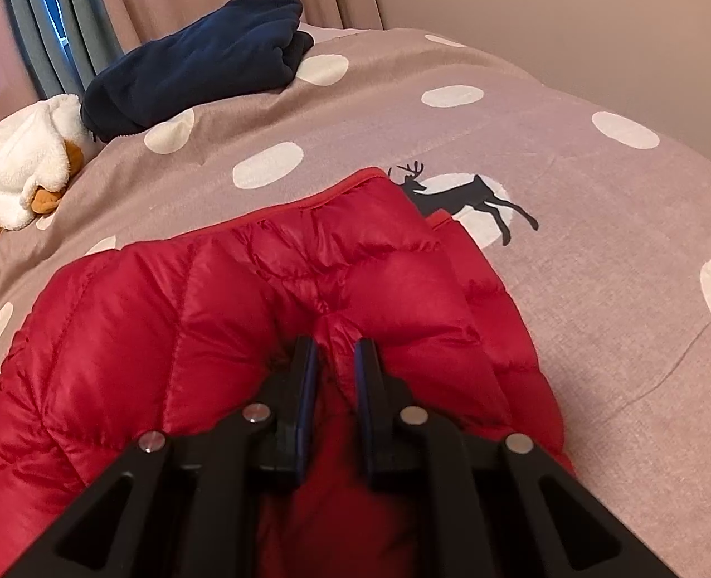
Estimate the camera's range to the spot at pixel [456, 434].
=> Around 71 mm.
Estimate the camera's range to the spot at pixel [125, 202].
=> Around 323 mm.
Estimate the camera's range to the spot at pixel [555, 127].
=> Around 222 mm.
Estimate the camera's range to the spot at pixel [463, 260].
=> Around 130 mm.
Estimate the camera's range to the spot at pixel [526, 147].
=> Around 212 mm.
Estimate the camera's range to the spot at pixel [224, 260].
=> Around 129 mm.
